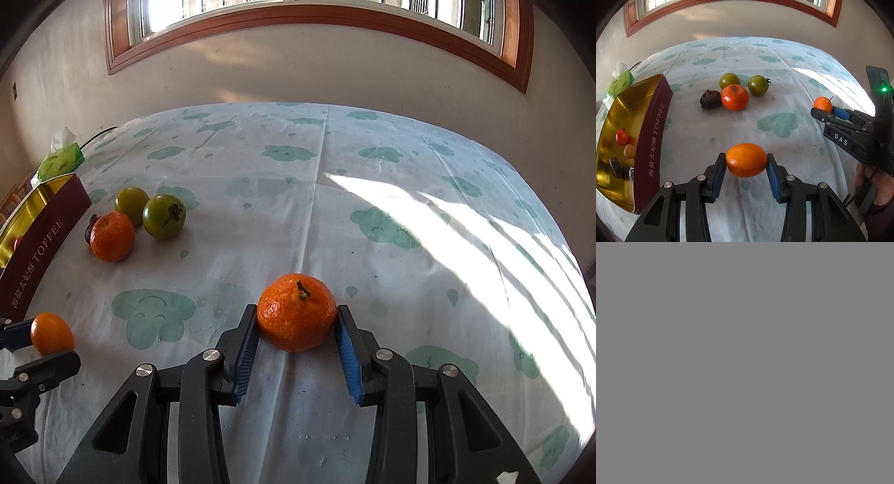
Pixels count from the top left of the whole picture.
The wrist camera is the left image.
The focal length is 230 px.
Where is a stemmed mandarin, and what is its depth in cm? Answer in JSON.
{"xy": [296, 312], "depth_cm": 9.7}
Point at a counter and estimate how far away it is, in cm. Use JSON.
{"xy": [372, 194], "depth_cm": 20.5}
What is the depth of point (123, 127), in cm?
44.4
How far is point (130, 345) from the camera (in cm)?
11.0
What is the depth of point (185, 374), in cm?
6.4
